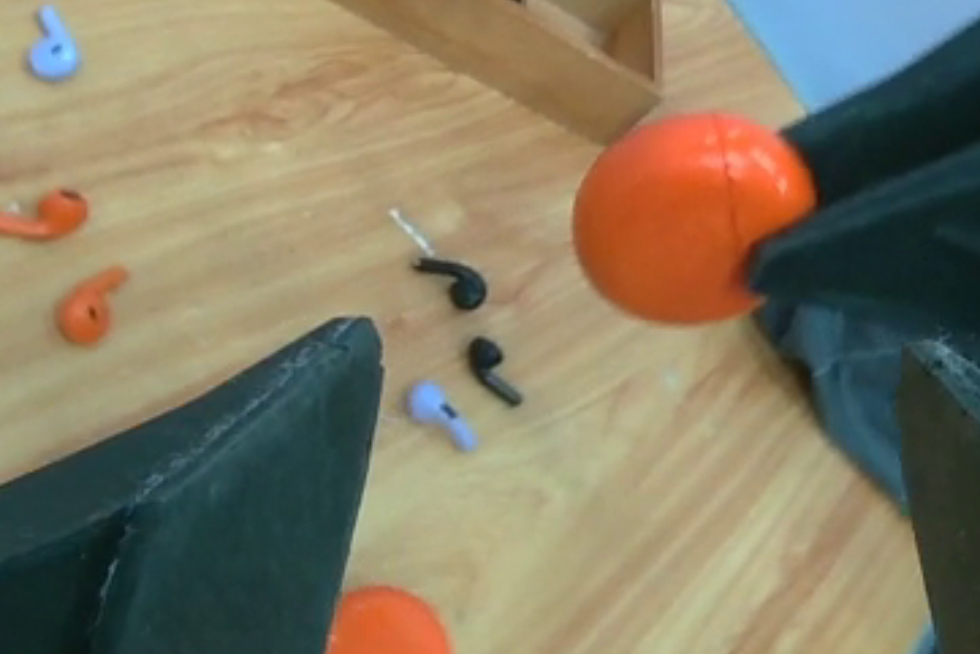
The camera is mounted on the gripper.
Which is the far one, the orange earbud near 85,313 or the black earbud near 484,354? the black earbud
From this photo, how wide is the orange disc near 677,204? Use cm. 3.5 cm, roughly.
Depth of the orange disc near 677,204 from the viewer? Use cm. Maybe 19.9 cm.
